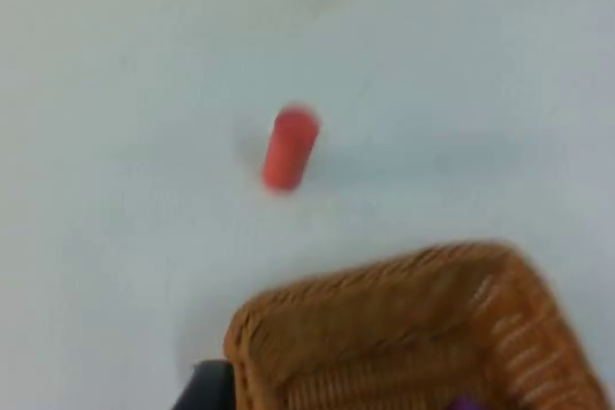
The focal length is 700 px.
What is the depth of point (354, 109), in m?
0.55
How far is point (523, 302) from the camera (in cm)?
42.7
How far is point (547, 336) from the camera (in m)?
0.41
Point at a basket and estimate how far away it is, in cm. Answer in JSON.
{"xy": [351, 359], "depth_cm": 44.7}
